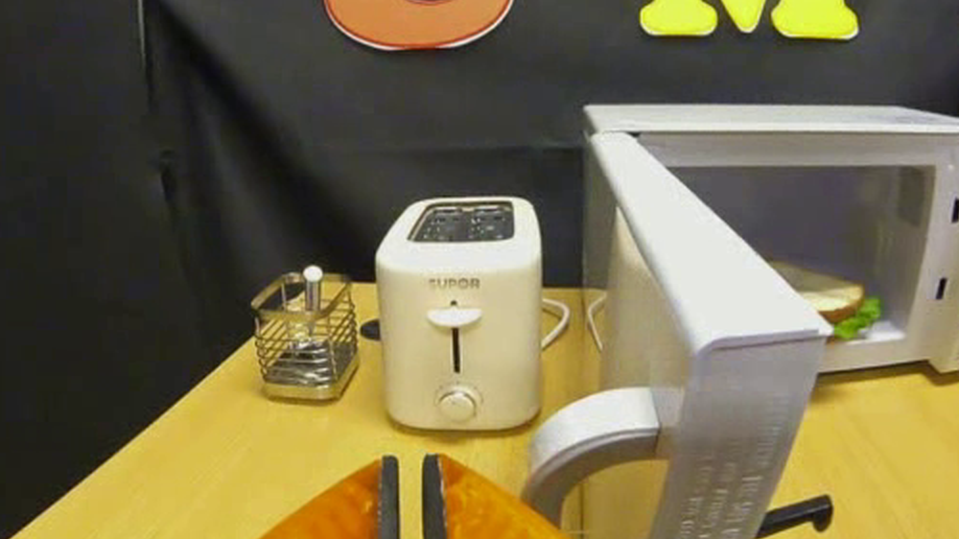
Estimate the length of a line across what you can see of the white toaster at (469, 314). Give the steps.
Actual size: about 11.4 cm
Opposite edges: (378, 314), (539, 314)
Size in pixels = 539 - 378 = 161 px
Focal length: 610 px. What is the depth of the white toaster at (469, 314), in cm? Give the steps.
Distance from the camera = focal length * actual size / size in pixels = 610 * 11.4 / 161 = 43.2 cm
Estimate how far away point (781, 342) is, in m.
0.101
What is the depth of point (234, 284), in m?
0.878
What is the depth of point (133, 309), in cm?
78.4
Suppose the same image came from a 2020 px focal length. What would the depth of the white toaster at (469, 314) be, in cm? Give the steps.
Distance from the camera = focal length * actual size / size in pixels = 2020 * 11.4 / 161 = 143.0 cm
